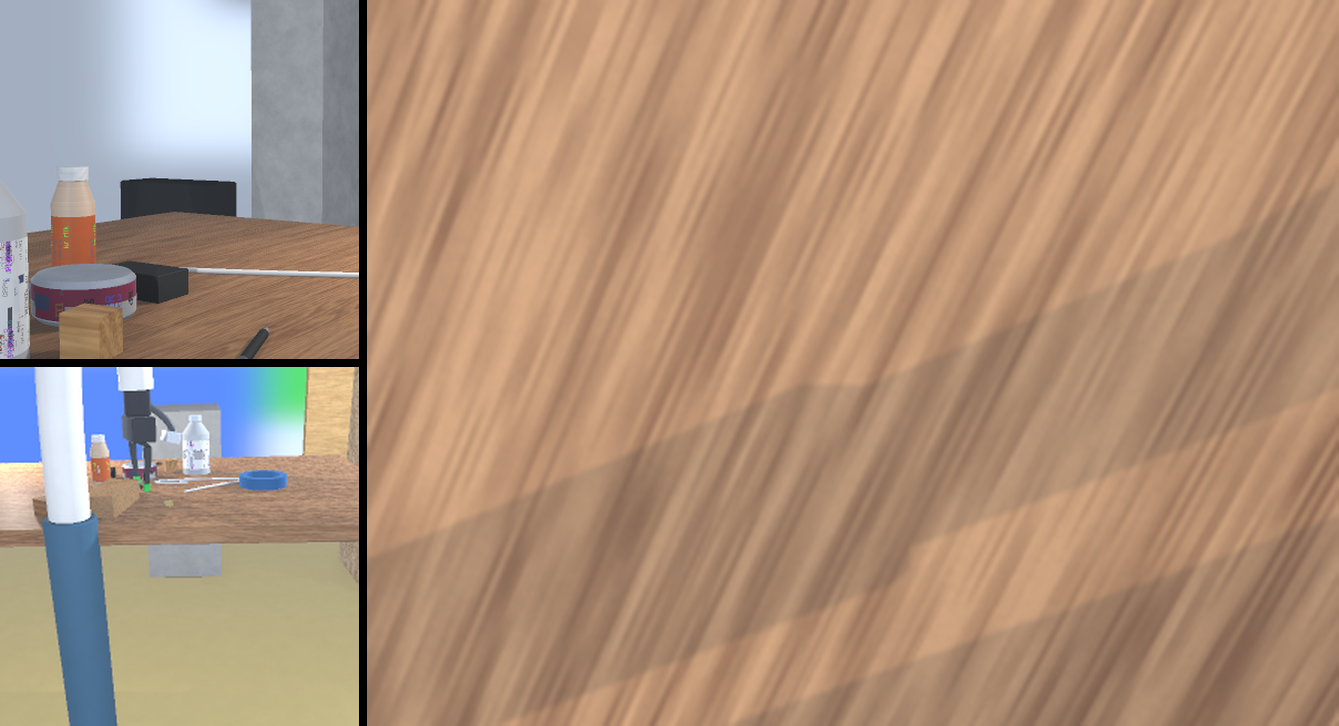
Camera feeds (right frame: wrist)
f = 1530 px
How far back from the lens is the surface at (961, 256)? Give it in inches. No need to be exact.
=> around 4 in
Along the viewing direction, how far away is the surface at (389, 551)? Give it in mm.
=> around 107 mm
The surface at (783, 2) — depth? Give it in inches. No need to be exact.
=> around 4 in
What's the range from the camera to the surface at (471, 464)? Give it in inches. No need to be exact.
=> around 4 in
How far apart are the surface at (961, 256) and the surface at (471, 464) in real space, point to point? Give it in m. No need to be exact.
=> around 0.04 m
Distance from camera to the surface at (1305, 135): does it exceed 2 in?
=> yes
